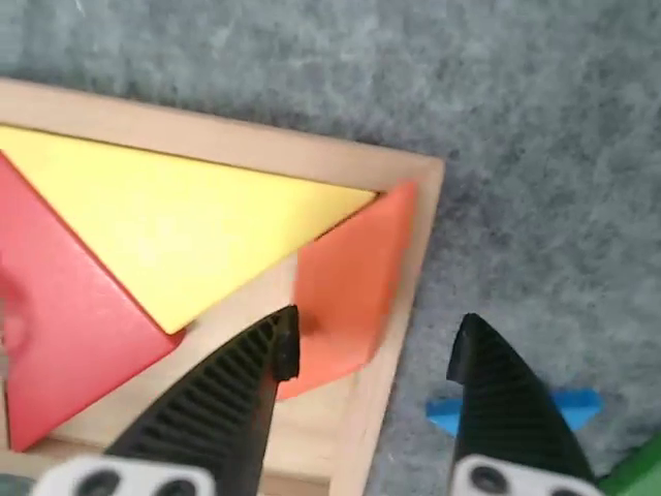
**Question:** Need depth of pixel (545, 125) from the camera. Measure in centimetres. Return JSON.
**Answer:** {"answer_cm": 11.5}

**Question:** Let me check the distance from pixel (545, 125) to pixel (32, 124). Measure in centimetres. Return JSON.
**Answer:** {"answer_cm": 12.3}

**Question:** Depth to pixel (32, 124), please. Measure in centimetres. Return JSON.
**Answer:** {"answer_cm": 11.0}

**Question:** distance from camera to pixel (377, 388) in centimetres? Return JSON.
**Answer:** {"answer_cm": 13.2}

